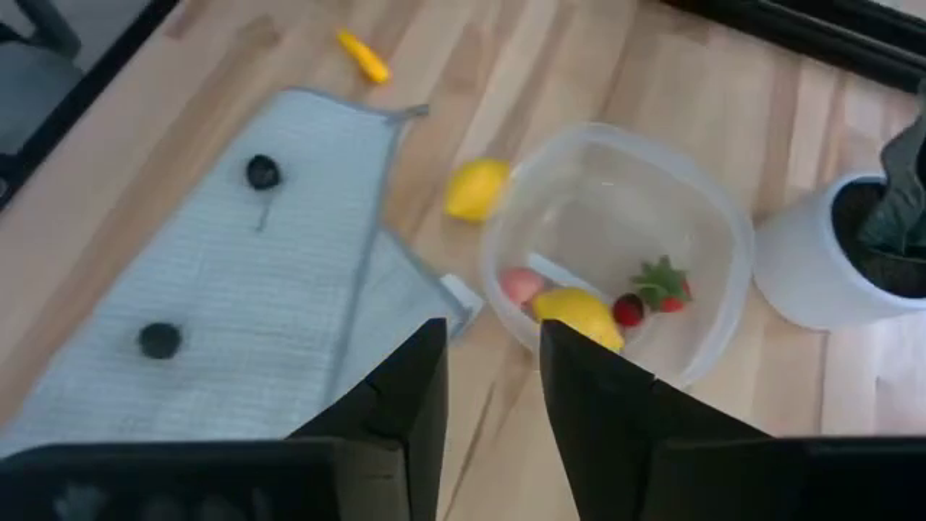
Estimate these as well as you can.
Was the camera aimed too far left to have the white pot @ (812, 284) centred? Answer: Yes.
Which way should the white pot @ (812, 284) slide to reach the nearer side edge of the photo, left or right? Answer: Right.
